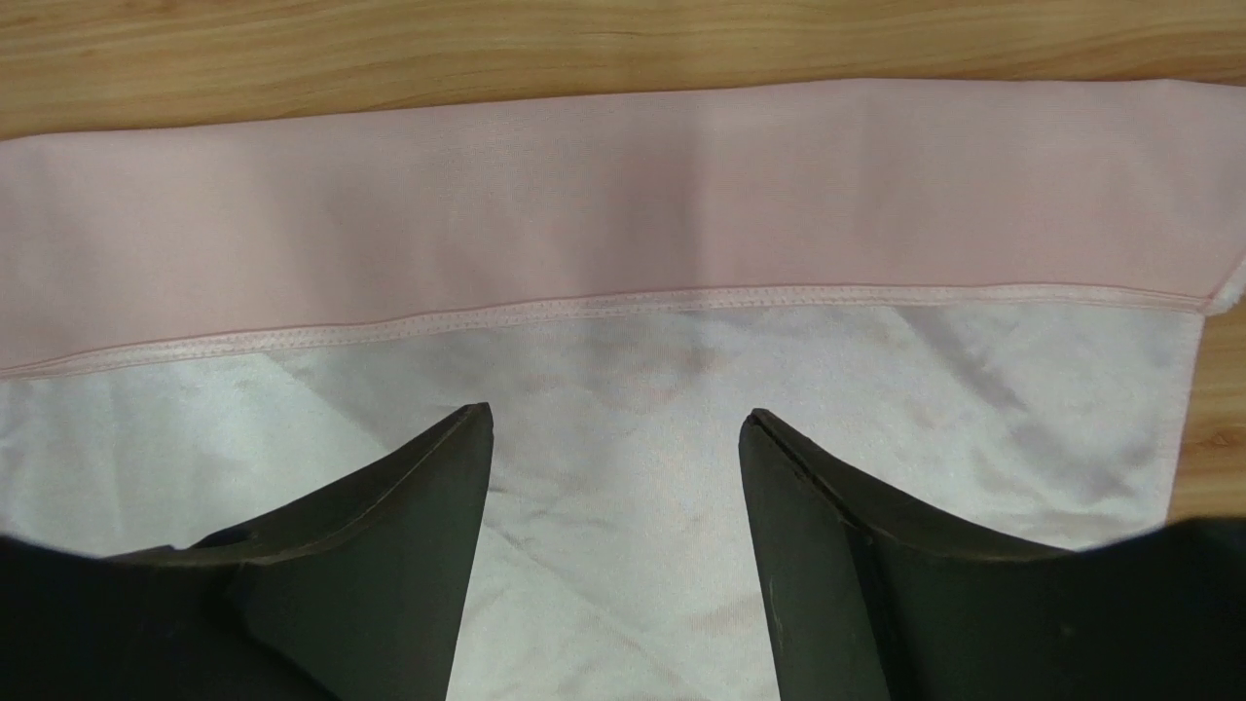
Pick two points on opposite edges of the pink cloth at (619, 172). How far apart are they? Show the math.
Physical size ~ 7.1 cm
Opposite edges: (615, 96), (627, 311)
Apparent size = sqrt((627 - 615)**2 + (311 - 96)**2) = 215 px
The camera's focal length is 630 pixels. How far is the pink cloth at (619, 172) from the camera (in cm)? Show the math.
Depth = focal length * physical size / apparent size = 630 * 7.1 / 215 = 20.8 cm
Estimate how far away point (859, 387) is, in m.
0.23
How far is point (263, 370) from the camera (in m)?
0.23
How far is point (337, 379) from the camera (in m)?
0.23
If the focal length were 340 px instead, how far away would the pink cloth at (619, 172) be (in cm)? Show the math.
Depth = focal length * physical size / apparent size = 340 * 7.1 / 215 = 11.2 cm
